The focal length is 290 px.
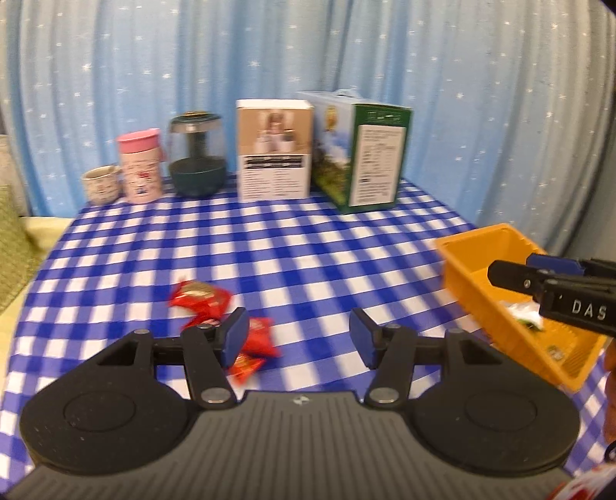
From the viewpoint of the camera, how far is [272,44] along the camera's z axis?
0.64m

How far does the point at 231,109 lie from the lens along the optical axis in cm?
73.7

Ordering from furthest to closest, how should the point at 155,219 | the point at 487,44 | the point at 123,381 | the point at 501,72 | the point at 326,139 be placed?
the point at 501,72 → the point at 487,44 → the point at 326,139 → the point at 155,219 → the point at 123,381

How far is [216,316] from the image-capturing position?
288 millimetres

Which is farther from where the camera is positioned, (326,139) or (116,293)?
(326,139)

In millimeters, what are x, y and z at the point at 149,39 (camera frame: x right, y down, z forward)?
(-417, -567, 563)

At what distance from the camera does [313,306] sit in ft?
1.08

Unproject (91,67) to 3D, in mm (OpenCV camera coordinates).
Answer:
(-636, -534, 573)

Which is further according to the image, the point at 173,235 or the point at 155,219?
the point at 155,219

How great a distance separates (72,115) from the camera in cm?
65.6

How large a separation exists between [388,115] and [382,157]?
75 mm

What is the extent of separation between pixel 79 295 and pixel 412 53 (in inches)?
36.55

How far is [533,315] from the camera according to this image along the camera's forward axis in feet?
0.91

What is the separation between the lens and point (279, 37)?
56.6cm

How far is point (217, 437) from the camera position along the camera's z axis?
4.6cm

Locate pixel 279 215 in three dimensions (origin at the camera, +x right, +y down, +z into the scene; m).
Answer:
(-0.036, -0.049, 0.500)

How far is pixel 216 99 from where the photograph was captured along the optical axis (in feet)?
2.31

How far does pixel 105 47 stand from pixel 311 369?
0.97 metres

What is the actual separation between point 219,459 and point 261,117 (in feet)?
1.63

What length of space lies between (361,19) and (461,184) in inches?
24.54

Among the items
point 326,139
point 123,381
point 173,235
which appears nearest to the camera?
point 123,381

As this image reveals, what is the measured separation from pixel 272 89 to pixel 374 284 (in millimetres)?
611

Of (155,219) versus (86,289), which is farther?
(155,219)
